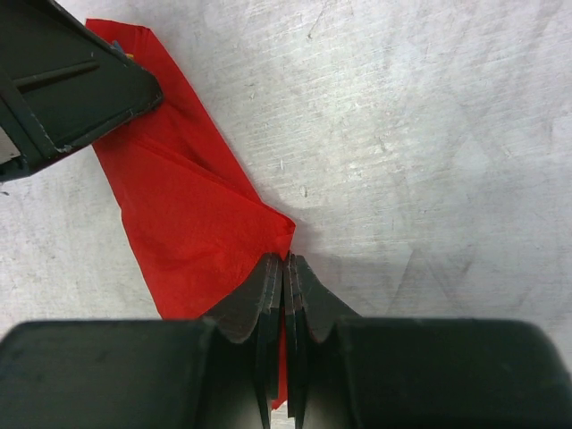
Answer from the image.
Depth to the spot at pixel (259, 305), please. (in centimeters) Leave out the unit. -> 8.8
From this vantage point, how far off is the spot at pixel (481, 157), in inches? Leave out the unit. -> 5.3
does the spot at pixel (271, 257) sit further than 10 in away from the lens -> No
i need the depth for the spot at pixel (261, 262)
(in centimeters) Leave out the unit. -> 12.7
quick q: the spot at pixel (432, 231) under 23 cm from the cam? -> Yes
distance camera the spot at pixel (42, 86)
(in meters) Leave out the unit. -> 0.117
